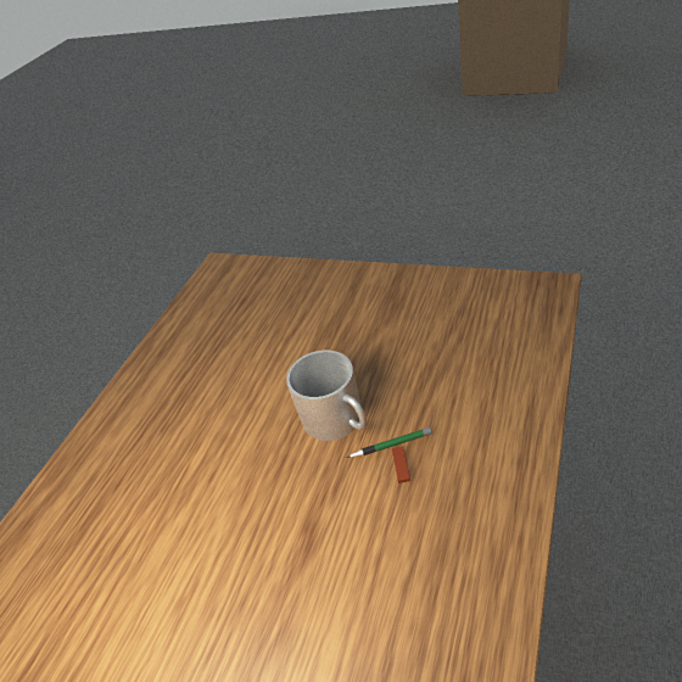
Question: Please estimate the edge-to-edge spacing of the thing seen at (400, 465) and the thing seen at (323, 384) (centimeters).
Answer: 4.8 centimeters.

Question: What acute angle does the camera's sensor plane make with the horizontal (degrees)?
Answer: 48°.

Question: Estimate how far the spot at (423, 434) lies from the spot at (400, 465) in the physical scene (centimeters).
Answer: 6.2 centimeters.

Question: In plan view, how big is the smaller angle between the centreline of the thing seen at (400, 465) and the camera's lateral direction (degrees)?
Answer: 85°.

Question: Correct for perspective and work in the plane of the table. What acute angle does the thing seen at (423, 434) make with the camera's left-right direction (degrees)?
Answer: 14°.

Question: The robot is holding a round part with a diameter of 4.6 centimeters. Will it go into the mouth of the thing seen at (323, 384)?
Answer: Yes.

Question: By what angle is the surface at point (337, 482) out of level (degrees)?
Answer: 0°.

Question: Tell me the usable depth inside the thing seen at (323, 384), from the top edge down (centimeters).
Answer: 9.3 centimeters.

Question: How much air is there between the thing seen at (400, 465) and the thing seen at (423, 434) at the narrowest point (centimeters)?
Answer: 0.5 centimeters.

